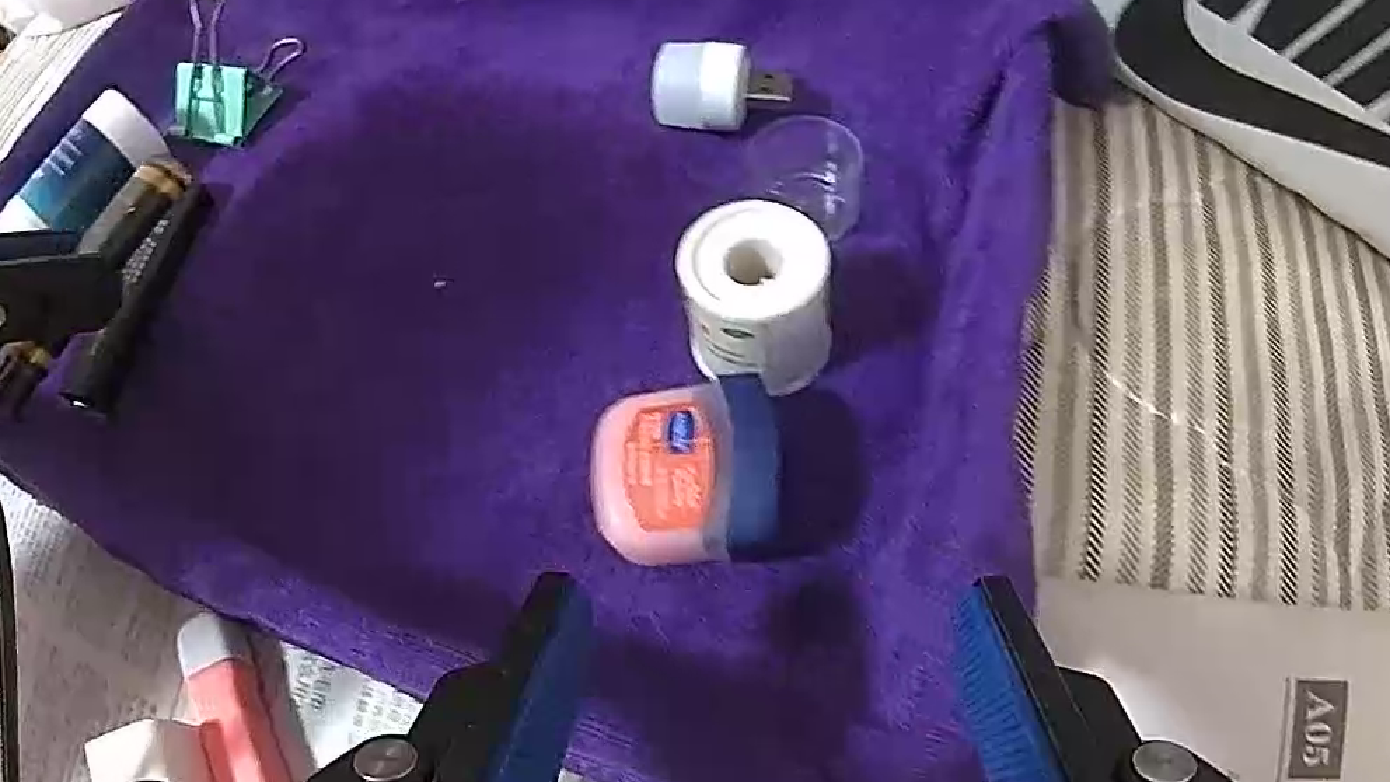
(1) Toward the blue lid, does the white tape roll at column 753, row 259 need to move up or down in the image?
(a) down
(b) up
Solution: a
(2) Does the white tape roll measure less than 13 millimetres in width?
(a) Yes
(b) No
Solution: b
